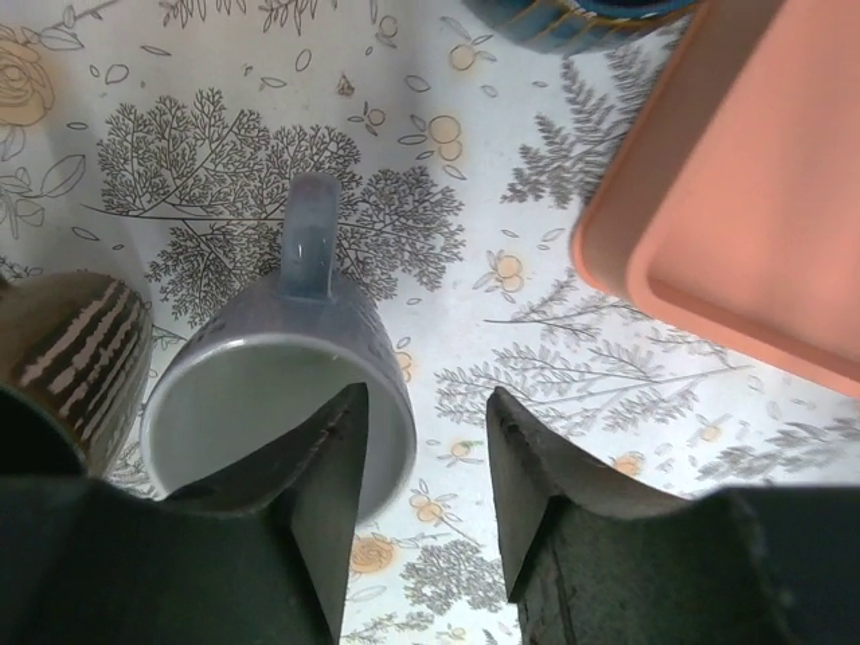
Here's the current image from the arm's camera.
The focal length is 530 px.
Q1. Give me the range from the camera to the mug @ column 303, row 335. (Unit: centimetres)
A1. Approximately 11.4 centimetres

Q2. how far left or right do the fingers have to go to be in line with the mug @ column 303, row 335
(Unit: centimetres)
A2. 2.6 centimetres to the left

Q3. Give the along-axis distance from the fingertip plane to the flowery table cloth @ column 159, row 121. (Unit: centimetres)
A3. Approximately 8.3 centimetres

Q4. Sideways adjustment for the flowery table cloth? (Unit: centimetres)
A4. 9.0 centimetres to the left

